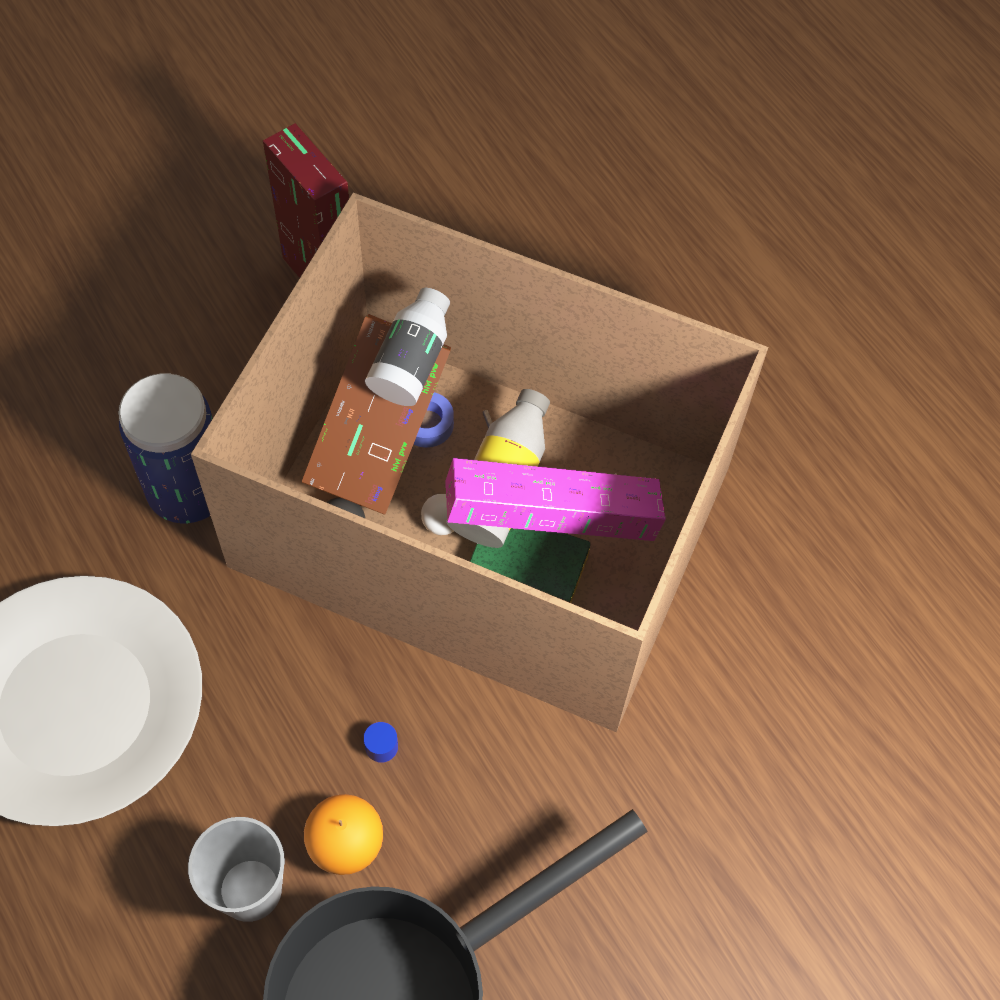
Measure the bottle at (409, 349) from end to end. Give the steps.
Real size ≈ 10.9 cm
Endpoints: (386, 399), (437, 291)
Size in the image = √((437 - 386)² + (399 - 291)²) = 119 px
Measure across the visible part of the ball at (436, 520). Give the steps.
Real size ≈ 3.6 cm
Endpoints: (431, 497), (439, 534)
Size in the image = √((439 - 431)² + (534 - 497)²) = 38 px
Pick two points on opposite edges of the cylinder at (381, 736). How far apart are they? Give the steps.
Real size ≈ 3.4 cm
Endpoints: (381, 722), (381, 761)
Size in the image = 761 - 722 = 39 px
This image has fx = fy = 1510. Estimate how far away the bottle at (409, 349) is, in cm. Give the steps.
Distance = focal length × real size / size in the image = 1510 × 10.9 / 119 = 138.3 cm
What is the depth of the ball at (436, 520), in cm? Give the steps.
Distance = focal length × real size / size in the image = 1510 × 3.6 / 38 = 143.1 cm
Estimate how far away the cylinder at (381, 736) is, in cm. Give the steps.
Distance = focal length × real size / size in the image = 1510 × 3.4 / 39 = 131.6 cm
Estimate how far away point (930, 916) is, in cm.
130.1
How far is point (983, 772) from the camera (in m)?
1.361
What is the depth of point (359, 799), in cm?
128.8
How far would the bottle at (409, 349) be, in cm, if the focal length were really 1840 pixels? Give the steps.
Distance = focal length × real size / size in the image = 1840 × 10.9 / 119 = 168.5 cm
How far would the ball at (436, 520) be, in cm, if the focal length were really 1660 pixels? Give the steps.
Distance = focal length × real size / size in the image = 1660 × 3.6 / 38 = 157.3 cm
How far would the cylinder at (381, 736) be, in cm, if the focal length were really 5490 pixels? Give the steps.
Distance = focal length × real size / size in the image = 5490 × 3.4 / 39 = 478.6 cm
